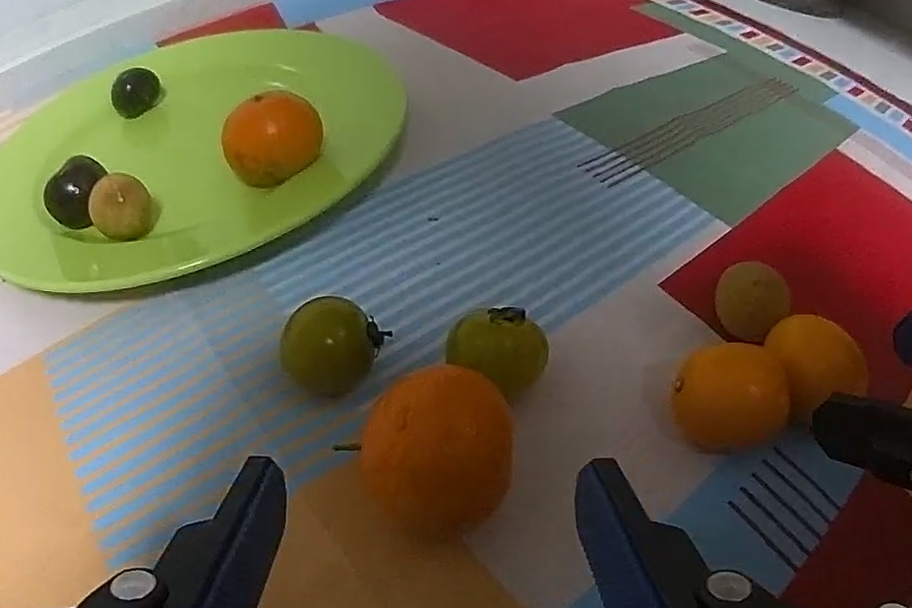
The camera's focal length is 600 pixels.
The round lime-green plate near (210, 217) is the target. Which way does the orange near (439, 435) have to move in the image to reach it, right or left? Left
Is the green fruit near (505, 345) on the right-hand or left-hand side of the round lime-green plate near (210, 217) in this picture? Right
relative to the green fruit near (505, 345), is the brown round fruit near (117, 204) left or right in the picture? Left
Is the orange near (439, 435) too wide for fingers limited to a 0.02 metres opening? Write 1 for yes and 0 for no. 1
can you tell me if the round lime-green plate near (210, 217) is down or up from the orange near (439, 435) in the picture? Up
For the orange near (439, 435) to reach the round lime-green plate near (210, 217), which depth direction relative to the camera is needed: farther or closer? Farther
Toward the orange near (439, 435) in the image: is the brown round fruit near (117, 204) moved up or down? Down
